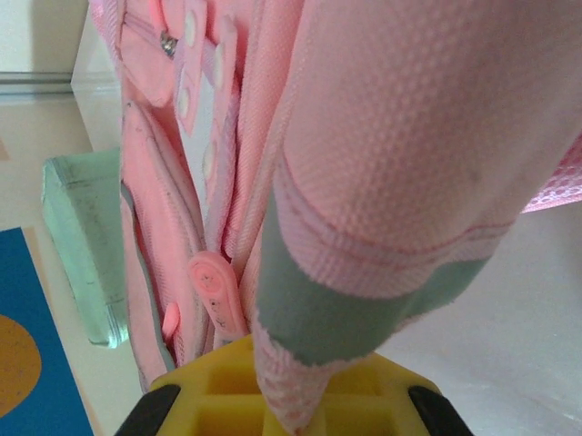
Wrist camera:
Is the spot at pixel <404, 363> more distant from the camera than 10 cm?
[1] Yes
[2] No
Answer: 1
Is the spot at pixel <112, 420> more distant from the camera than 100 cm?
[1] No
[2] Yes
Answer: 1
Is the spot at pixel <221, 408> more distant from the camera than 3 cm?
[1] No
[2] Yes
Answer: 2
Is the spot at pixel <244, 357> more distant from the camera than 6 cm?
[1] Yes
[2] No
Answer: 1
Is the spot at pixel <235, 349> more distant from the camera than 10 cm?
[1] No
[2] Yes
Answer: 1
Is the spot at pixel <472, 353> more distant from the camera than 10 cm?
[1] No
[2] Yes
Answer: 2
